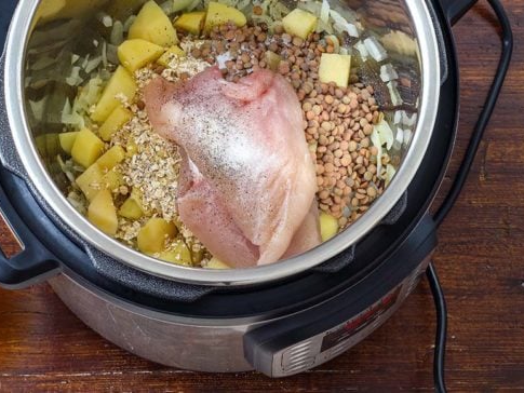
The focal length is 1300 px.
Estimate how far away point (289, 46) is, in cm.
86.9
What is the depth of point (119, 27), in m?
0.87
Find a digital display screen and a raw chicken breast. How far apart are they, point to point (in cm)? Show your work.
Digital display screen: pixel (360, 321), depth ≈ 74.7 cm
Raw chicken breast: pixel (239, 162), depth ≈ 79.8 cm
Offset across the image ≈ 11.5 cm
Depth offset = 79.8 - 74.7 = 5.1 cm
Straight-line distance = √(offset across the image² + depth offset²) = √(11.5² + 5.1²) = 12.6 cm
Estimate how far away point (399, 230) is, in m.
0.71
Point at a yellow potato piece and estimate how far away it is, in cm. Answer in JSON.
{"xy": [112, 91], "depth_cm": 84.8}
